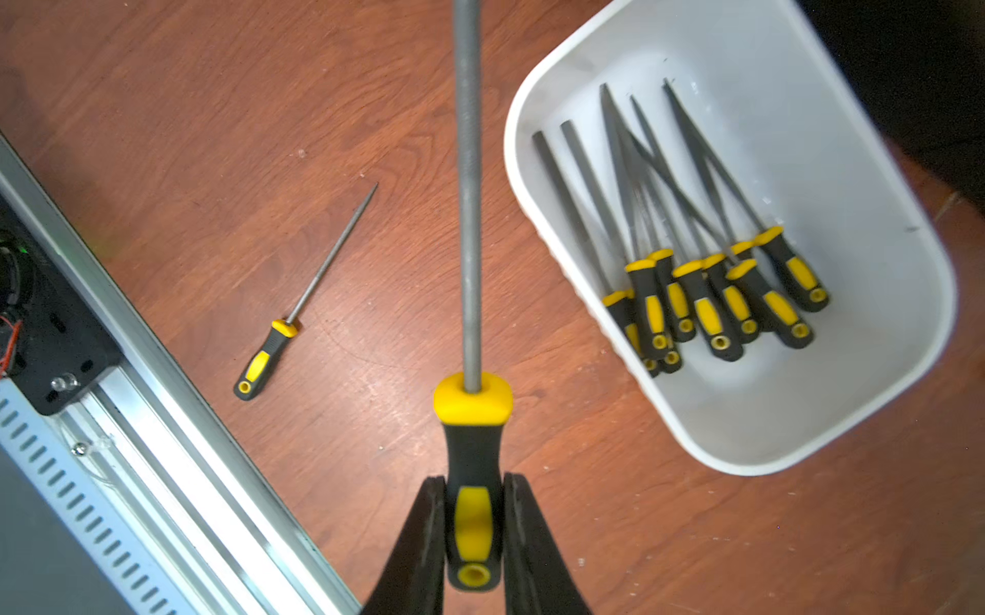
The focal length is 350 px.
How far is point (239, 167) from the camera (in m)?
0.24
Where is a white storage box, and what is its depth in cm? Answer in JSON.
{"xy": [754, 413], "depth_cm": 22.7}
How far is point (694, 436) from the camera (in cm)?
20.2
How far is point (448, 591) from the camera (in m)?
0.27
